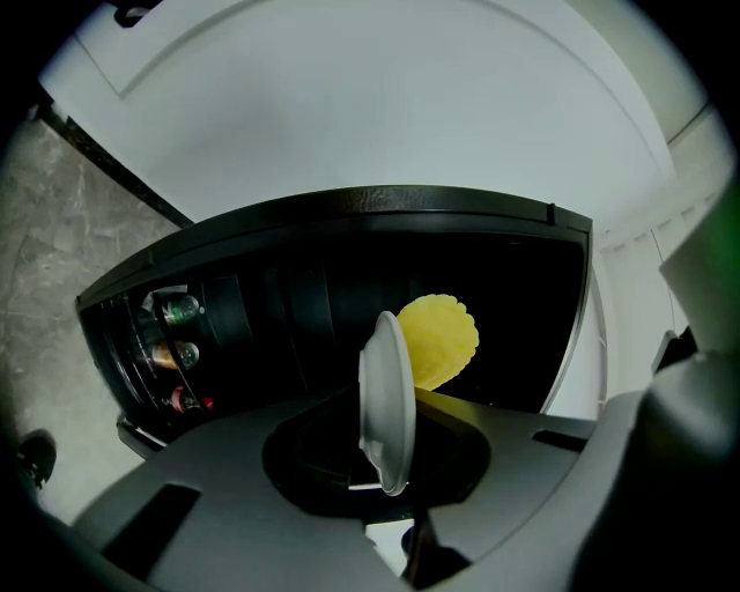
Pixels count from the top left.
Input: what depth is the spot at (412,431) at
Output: Roughly 59 millimeters from the viewpoint.
